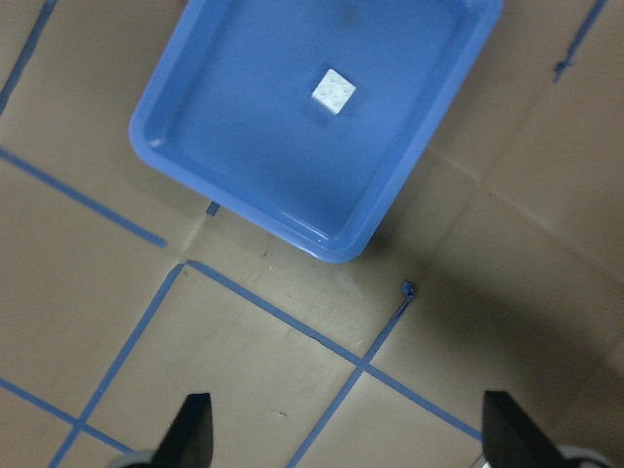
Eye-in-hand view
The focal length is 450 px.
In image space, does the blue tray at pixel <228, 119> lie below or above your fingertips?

above

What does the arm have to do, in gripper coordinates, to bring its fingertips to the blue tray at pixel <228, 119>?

4.1 in to the left; 5.6 in up; 13.1 in forward

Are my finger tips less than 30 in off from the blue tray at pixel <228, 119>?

yes

